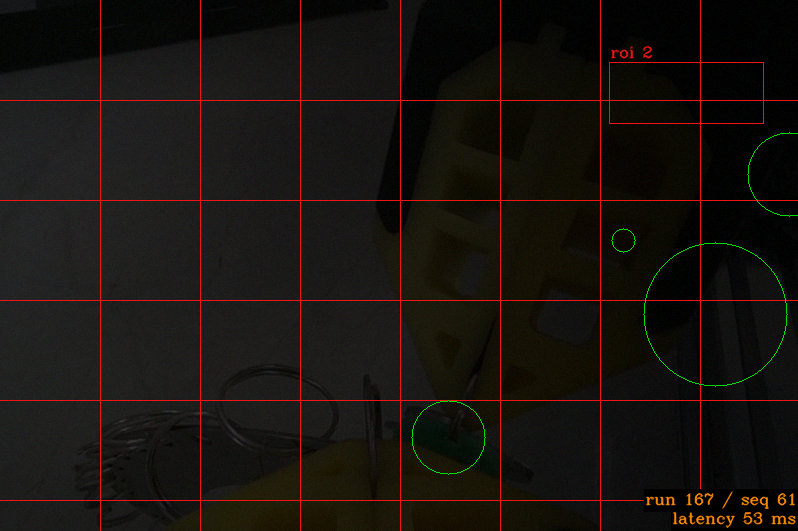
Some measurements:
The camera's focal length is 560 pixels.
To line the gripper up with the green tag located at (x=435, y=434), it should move 0.010 metres right and 0.005 metres up.
